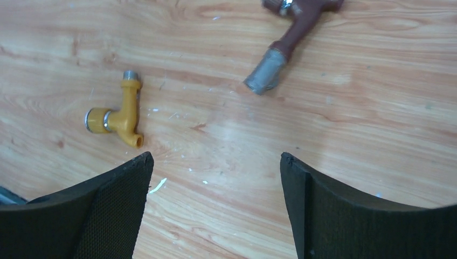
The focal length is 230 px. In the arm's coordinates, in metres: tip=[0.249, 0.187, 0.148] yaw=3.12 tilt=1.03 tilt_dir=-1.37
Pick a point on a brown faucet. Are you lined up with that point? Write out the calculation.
Brown faucet: pixel (305, 10)
Where the gripper would land if lowered straight down: (260, 158)
Error right in the image ≈ 0.058 m
Error up in the image ≈ 0.159 m
Image right, in the arm's axes = (cos(yaw), sin(yaw)) = (cos(3.12), sin(3.12)) = (-1.000, 0.022)
Image up, in the arm's axes = (-sin(yaw), cos(yaw)) = (-0.022, -1.000)
Move = error right × image right + error up × image up = 0.058 × (-1.000, 0.022) + 0.159 × (-0.022, -1.000) = (-0.061, -0.158) m
Target = tip + move = (0.249, 0.187) + (-0.061, -0.158) = (0.188, 0.029) m
Length of the move = √((-0.061)² + (-0.158)²) = 0.169 m
Lined up (within 0.02 m)? 0.169 ≥ 0.02, so no
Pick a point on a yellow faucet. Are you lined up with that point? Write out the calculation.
Yellow faucet: pixel (105, 121)
Where the gripper would land if lowered straight down: (260, 158)
Error right in the image ≈ -0.213 m
Error up in the image ≈ 0.051 m
Image right, in the arm's axes = (cos(yaw), sin(yaw)) = (cos(3.12), sin(3.12)) = (-1.000, 0.022)
Image up, in the arm's axes = (-sin(yaw), cos(yaw)) = (-0.022, -1.000)
Move = error right × image right + error up × image up = -0.213 × (-1.000, 0.022) + 0.051 × (-0.022, -1.000) = (0.212, -0.056) m
Target = tip + move = (0.249, 0.187) + (0.212, -0.056) = (0.461, 0.131) m
Length of the move = √(0.212² + (-0.056)²) = 0.219 m
Lined up (within 0.02 m)? 0.219 ≥ 0.02, so no
